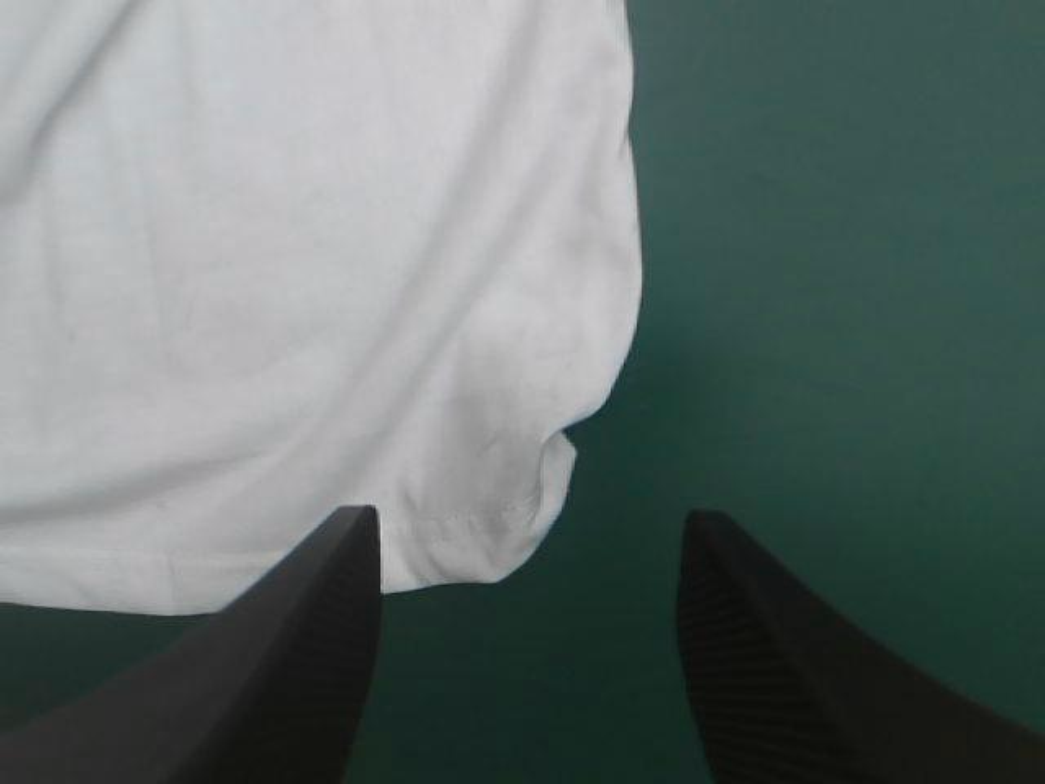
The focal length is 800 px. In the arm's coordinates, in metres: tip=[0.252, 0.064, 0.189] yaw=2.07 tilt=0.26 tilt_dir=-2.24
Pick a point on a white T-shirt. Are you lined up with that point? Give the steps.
White T-shirt: at (320, 237)
Spot straight below the gripper: (564, 423)
Error right in the picture ≈ -0.068 m
Error up in the picture ≈ 0.051 m
Picture right, in the arm's axes = (cos(yaw), sin(yaw)) = (cos(2.07), sin(2.07)) = (-0.479, 0.878)
Picture up, in the arm's axes = (-sin(yaw), cos(yaw)) = (-0.878, -0.479)
Move = error right * picture right + error up * picture up = -0.068 * (-0.479, 0.878) + 0.051 * (-0.878, -0.479) = (-0.012, -0.084) m
Target = tip + move = (0.252, 0.064) + (-0.012, -0.084) = (0.240, -0.020) m
Distance to move = sqrt((-0.012)^2 + (-0.084)^2) = 0.085 m
Lined up (within 0.02 m)? 0.085 >= 0.02, so no
